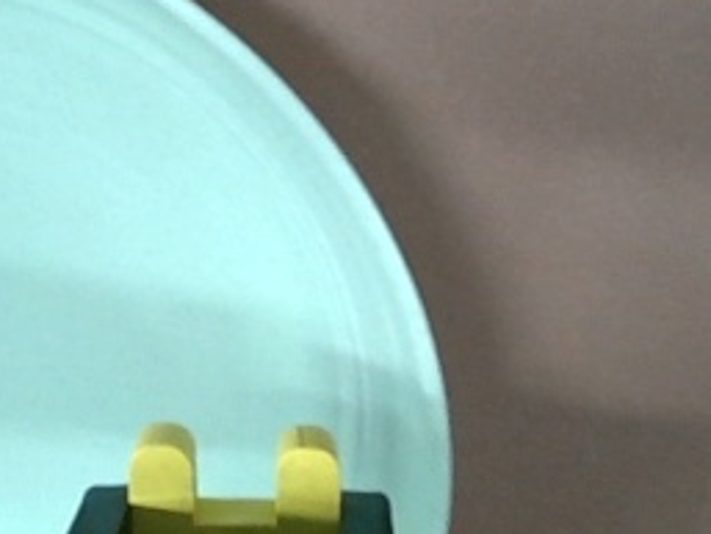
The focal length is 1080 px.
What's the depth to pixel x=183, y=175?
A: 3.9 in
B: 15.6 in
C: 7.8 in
C
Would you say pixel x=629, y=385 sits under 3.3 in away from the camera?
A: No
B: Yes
A
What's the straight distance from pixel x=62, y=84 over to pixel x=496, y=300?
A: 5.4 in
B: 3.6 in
B
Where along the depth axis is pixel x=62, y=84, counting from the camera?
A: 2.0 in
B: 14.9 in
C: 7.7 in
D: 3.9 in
C
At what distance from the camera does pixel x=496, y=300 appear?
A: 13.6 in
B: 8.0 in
B
